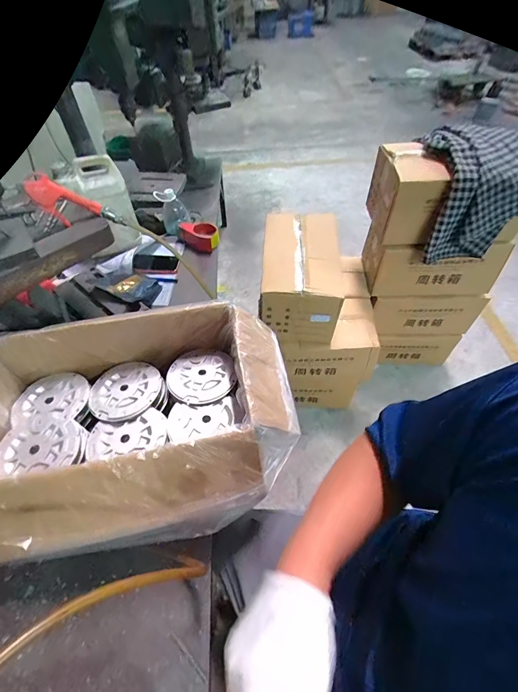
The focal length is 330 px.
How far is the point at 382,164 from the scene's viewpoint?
39.80 inches

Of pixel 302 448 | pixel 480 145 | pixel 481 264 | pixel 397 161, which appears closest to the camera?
pixel 480 145

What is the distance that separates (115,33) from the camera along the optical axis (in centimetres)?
95.7

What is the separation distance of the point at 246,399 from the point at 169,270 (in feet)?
2.144

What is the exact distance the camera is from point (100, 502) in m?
0.454

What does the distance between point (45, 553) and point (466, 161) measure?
1187mm

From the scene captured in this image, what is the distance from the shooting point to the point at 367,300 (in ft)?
4.122

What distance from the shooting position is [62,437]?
0.555m

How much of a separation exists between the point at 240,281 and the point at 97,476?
5.668 ft

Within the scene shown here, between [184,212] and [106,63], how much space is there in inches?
18.44

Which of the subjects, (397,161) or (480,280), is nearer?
(397,161)

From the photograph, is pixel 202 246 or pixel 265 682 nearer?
pixel 265 682

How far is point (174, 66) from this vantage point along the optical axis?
149.9 centimetres

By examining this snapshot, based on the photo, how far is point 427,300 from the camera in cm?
123.0

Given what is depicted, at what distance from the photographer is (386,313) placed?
1.294 meters

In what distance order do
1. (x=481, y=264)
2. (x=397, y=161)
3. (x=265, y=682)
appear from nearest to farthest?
(x=265, y=682) → (x=397, y=161) → (x=481, y=264)

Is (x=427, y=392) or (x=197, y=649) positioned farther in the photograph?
(x=427, y=392)

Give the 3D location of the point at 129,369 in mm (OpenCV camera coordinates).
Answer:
(-266, 48, 674)

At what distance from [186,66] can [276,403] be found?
1660 millimetres

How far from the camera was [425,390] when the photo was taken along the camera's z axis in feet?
5.046

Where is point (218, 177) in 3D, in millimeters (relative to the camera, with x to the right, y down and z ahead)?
(-226, -944, 1850)

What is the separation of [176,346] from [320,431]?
3.002 ft

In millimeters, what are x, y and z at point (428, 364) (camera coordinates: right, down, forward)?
(770, 84, 1493)
